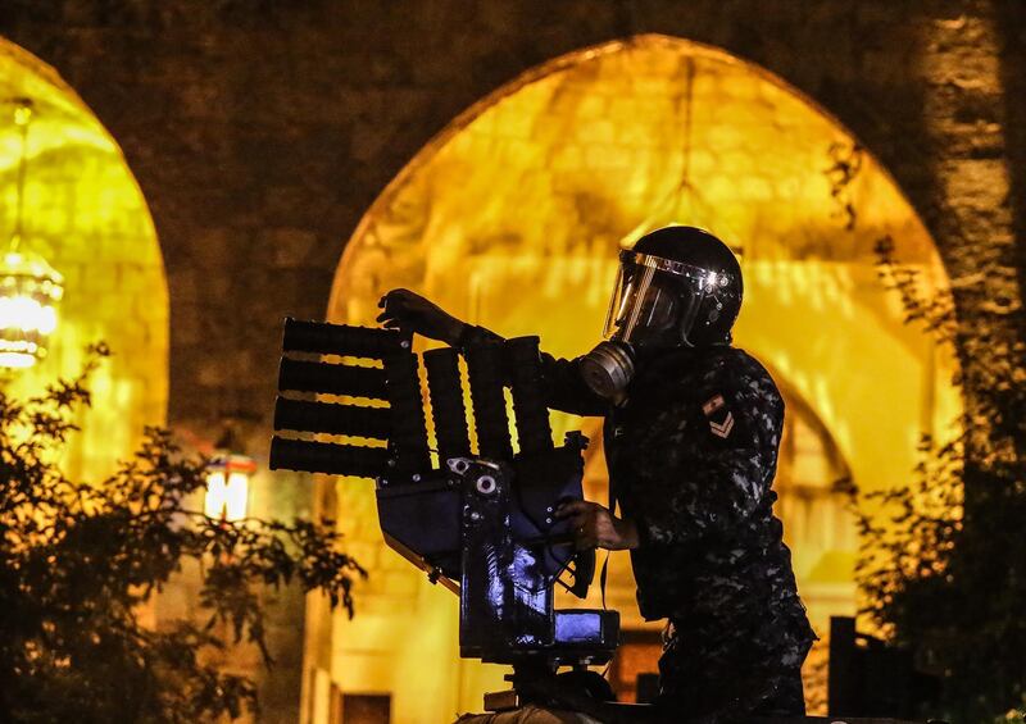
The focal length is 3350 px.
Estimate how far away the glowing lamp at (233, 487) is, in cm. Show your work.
Opposite edges: (229, 452), (229, 521)
Actual size ≈ 34.9 cm
Size in the image = 521 - 452 = 69 px
Distance from the camera = focal length * actual size / size in the image = 3350 * 34.9 / 69 = 1694.4 cm
